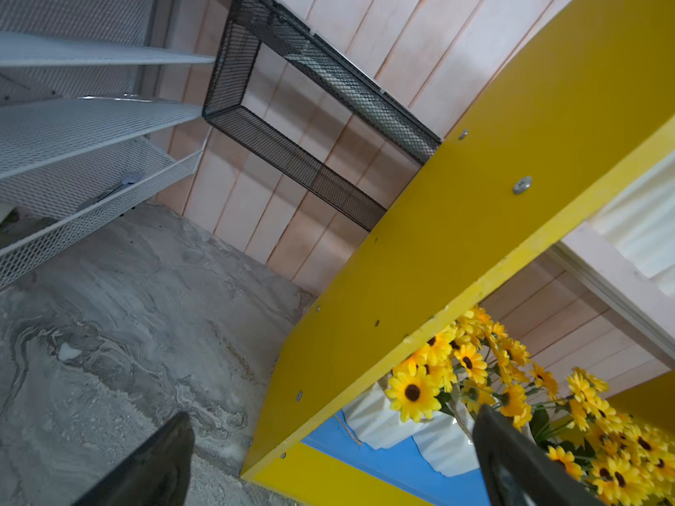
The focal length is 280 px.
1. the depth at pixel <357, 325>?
25.8 centimetres
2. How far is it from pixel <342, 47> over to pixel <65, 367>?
50.5 centimetres
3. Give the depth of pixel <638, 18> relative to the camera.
15.0 centimetres
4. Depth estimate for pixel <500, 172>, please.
18.4 centimetres
